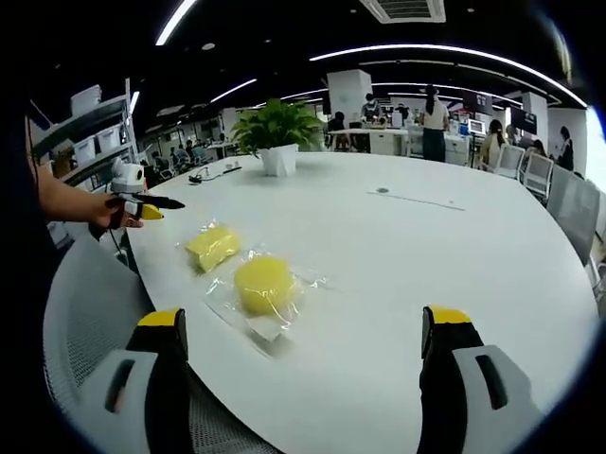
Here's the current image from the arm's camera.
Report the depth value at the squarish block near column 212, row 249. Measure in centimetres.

32.8 cm.

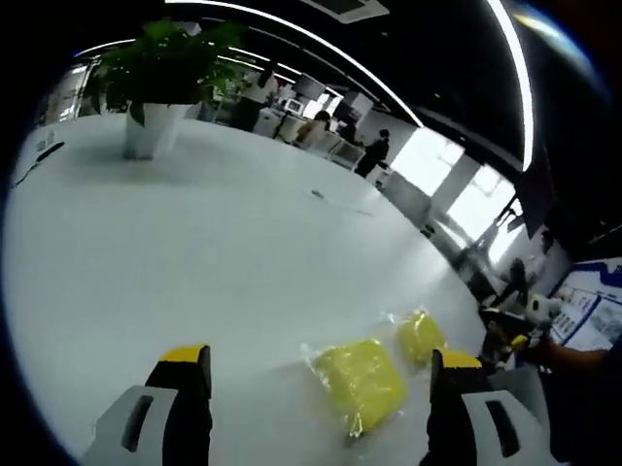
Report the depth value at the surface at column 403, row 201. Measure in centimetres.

158.3 cm.

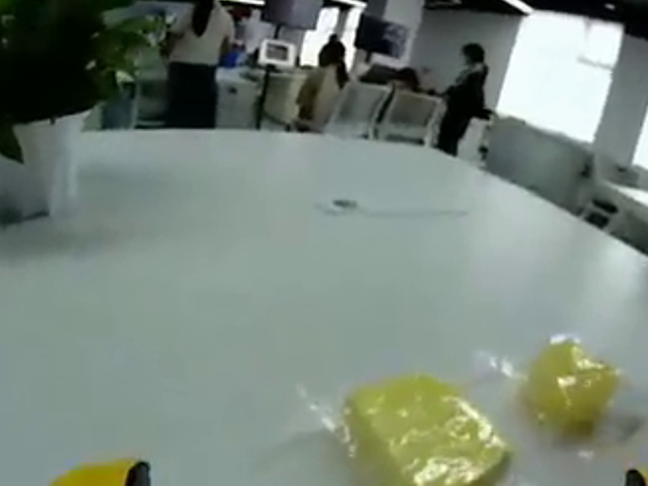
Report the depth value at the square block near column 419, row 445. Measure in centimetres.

20.3 cm.

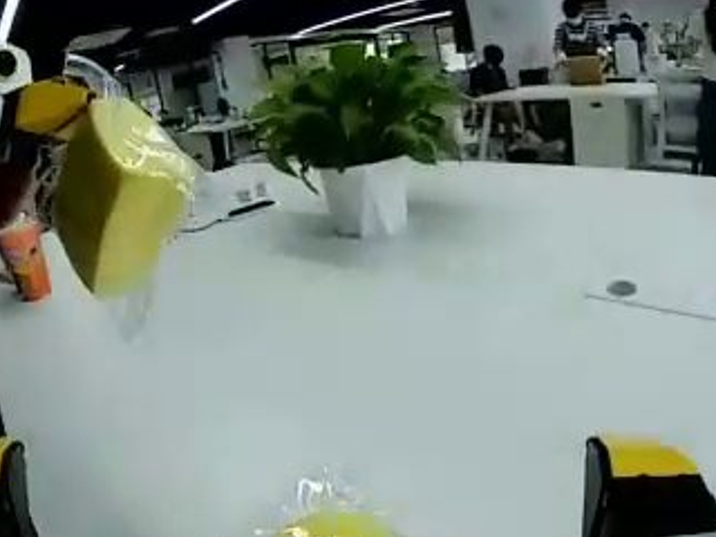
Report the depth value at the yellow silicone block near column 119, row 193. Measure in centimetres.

18.9 cm.

